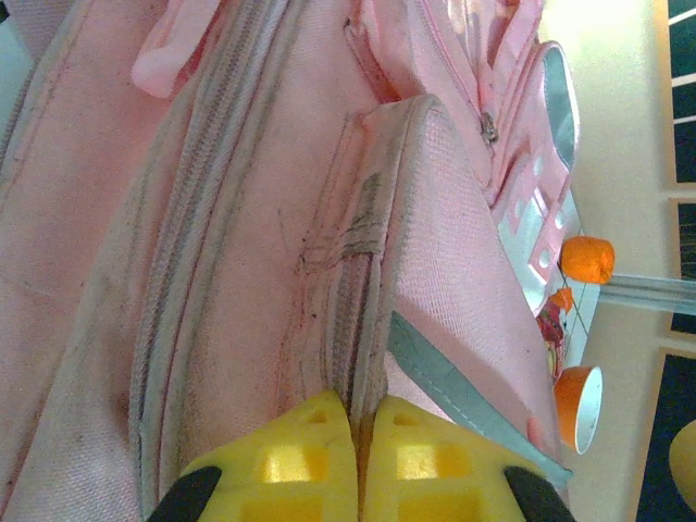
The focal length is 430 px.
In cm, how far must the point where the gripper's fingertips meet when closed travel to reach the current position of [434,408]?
4.1

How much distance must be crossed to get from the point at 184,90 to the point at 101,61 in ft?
0.08

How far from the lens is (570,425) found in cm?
53.3

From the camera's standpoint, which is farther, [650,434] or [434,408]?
[650,434]

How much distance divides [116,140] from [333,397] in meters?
0.10

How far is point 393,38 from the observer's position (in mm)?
154

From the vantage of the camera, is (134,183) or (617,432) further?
(617,432)

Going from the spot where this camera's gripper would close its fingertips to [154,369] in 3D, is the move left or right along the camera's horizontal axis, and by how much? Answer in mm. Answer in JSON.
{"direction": "left", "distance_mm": 50}

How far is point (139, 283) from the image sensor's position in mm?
116

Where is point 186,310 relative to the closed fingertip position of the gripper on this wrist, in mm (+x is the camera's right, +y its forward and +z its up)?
(-43, 18, 22)

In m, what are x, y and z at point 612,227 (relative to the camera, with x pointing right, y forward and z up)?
(0.423, 0.676, 0.056)

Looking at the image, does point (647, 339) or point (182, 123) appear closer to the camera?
point (182, 123)

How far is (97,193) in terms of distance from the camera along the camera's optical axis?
12.2 cm

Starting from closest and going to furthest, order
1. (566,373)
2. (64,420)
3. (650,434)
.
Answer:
1. (64,420)
2. (566,373)
3. (650,434)

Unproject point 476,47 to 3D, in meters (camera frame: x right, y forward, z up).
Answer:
(0.064, 0.210, 0.106)

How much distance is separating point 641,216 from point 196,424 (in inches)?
28.09

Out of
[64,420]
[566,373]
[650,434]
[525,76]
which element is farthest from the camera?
[650,434]

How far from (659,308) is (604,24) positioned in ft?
1.78

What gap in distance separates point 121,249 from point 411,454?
9.2 centimetres

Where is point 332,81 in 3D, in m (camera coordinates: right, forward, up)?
(-0.005, 0.145, 0.062)

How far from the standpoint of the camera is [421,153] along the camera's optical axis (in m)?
0.12

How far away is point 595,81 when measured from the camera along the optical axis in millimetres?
475

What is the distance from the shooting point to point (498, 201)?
0.23 meters

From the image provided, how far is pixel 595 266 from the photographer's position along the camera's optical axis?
55.5cm

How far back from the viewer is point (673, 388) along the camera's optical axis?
0.69 metres

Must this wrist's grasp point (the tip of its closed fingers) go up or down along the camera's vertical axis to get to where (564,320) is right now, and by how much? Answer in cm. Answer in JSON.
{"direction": "down", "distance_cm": 3.6}

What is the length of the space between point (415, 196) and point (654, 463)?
0.78m
